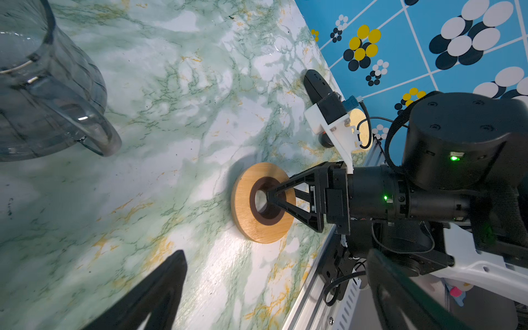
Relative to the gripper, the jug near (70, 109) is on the left.
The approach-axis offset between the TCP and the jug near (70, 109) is 51 mm.
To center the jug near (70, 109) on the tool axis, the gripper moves 123 mm left and 60 mm up.
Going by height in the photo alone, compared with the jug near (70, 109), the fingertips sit lower.
